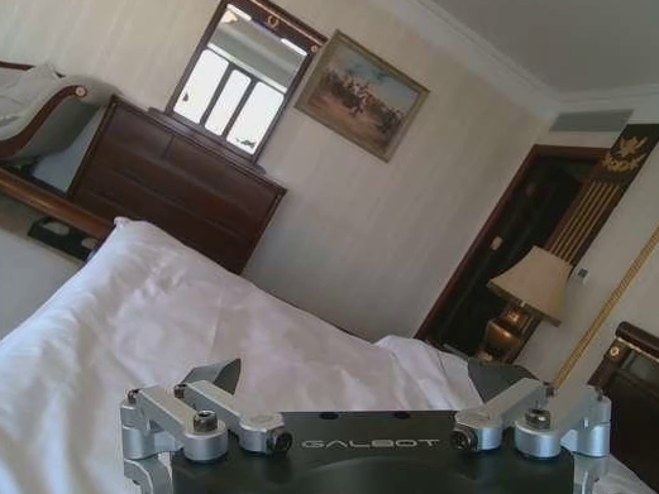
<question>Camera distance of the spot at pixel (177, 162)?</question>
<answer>300cm</answer>
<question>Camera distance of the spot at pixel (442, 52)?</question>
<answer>357cm</answer>
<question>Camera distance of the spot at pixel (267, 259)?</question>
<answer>369cm</answer>
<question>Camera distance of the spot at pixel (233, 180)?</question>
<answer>309cm</answer>
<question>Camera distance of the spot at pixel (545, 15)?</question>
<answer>285cm</answer>
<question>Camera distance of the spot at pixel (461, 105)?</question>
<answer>368cm</answer>
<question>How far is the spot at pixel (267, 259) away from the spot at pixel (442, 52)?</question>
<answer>195cm</answer>
